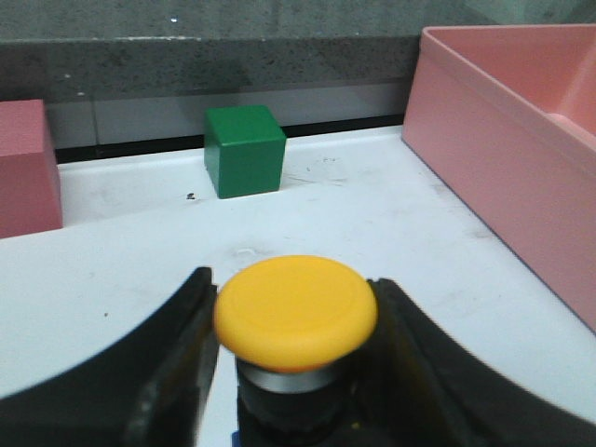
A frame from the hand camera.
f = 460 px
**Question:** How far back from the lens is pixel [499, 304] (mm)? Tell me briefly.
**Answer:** In camera coordinates, pixel [499, 304] has a depth of 296 millimetres.

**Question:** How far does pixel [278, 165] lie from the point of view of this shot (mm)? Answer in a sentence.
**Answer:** The distance from the camera to pixel [278, 165] comes out to 340 millimetres.

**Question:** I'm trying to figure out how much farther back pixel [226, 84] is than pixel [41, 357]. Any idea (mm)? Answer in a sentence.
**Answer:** The additional distance from the camera to pixel [226, 84], beyond pixel [41, 357], is 124 millimetres.

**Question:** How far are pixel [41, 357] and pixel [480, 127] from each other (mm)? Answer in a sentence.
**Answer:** In the real scene, pixel [41, 357] and pixel [480, 127] are separated by 310 millimetres, point to point.

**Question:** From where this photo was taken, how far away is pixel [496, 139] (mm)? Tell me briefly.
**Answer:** The range from the camera to pixel [496, 139] is 321 millimetres.

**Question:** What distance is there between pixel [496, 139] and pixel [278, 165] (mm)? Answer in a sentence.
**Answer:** Pixel [278, 165] lies at a distance from pixel [496, 139] of about 155 millimetres.

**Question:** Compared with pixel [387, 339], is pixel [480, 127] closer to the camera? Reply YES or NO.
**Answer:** NO

